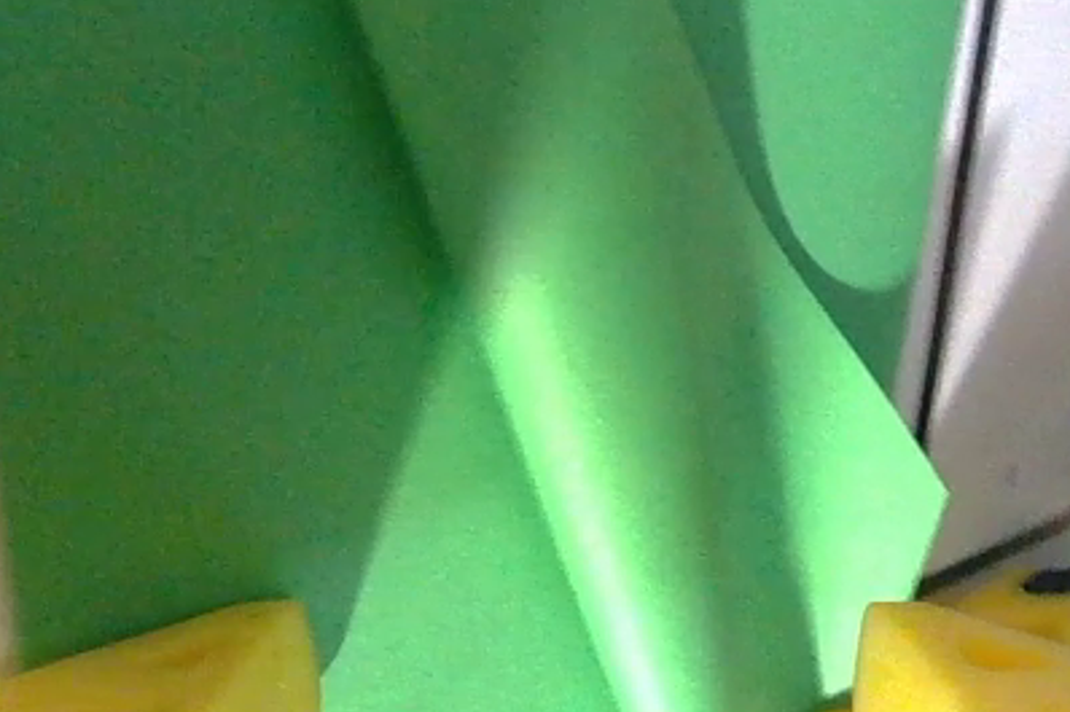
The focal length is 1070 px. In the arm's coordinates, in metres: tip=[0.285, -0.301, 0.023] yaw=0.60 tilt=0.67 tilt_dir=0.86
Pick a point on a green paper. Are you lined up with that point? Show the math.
Green paper: at (737, 493)
Where the gripper would land if it went straight down: (495, 581)
Gap right in the picture ≈ 0.027 m
Gap up in the picture ≈ 0.004 m
Picture right, in the arm's axes = (cos(yaw), sin(yaw)) = (cos(0.60), sin(0.60)) = (0.825, 0.565)
Picture up, in the arm's axes = (-sin(yaw), cos(yaw)) = (-0.565, 0.825)
Move = gap right * picture right + gap up * picture up = 0.027 * (0.825, 0.565) + 0.004 * (-0.565, 0.825) = (0.020, 0.019) m
New position = tip + move = (0.285, -0.301) + (0.020, 0.019) = (0.305, -0.282) m
Distance to move = sqrt(0.020^2 + 0.019^2) = 0.028 m
Lined up (within 0.02 m)? 0.028 >= 0.02, so no
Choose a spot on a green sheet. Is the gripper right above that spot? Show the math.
Green sheet: at (254, 398)
Where the gripper would land if it went straight down: (495, 581)
Gap right in the picture ≈ -0.022 m
Gap up in the picture ≈ 0.025 m
Picture right, in the arm's axes = (cos(yaw), sin(yaw)) = (cos(0.60), sin(0.60)) = (0.825, 0.565)
Picture up, in the arm's axes = (-sin(yaw), cos(yaw)) = (-0.565, 0.825)
Move = gap right * picture right + gap up * picture up = -0.022 * (0.825, 0.565) + 0.025 * (-0.565, 0.825) = (-0.032, 0.008) m
New position = tip + move = (0.285, -0.301) + (-0.032, 0.008) = (0.253, -0.293) m
Distance to move = sqrt((-0.032)^2 + 0.008^2) = 0.033 m
Lined up (within 0.02 m)? 0.033 >= 0.02, so no
